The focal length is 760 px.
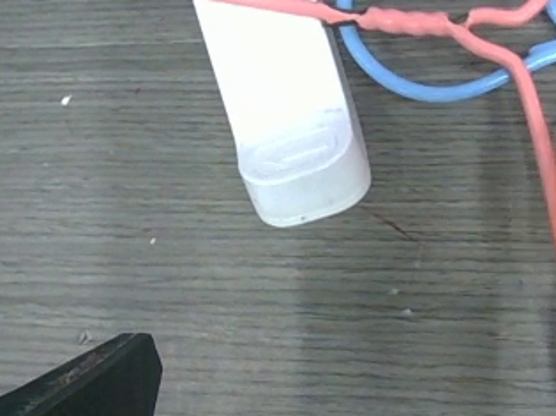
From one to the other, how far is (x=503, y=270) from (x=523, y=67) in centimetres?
5.2

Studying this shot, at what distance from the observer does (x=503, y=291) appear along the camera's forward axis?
19.4 centimetres

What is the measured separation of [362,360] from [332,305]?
0.055 ft

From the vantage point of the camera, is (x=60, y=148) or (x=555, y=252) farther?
(x=60, y=148)

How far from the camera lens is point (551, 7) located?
0.19 m

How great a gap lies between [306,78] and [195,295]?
7.0 centimetres

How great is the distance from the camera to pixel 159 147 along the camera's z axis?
8.51 inches

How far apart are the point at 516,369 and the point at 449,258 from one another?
35mm

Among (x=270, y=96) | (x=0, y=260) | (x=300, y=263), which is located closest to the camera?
(x=270, y=96)

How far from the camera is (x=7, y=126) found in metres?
0.23

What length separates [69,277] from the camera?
0.731 feet

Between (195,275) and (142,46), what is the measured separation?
0.06 metres

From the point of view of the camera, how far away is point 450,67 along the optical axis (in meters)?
0.20

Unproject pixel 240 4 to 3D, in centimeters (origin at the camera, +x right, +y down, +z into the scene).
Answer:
(-0.8, -4.8, 18.8)

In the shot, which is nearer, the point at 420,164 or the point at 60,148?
the point at 420,164

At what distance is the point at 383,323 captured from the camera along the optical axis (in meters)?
0.20

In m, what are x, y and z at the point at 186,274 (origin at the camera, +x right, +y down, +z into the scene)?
(-0.024, 0.018, 0.215)

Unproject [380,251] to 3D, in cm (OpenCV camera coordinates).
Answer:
(2.8, 1.2, 20.2)

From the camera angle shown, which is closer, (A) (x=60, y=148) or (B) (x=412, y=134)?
(B) (x=412, y=134)

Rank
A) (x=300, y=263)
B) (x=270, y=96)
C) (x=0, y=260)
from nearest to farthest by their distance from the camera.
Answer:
(x=270, y=96)
(x=300, y=263)
(x=0, y=260)

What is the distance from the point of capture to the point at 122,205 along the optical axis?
8.62 inches

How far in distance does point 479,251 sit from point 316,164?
0.05 m

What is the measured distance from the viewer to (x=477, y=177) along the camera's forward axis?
0.642 ft
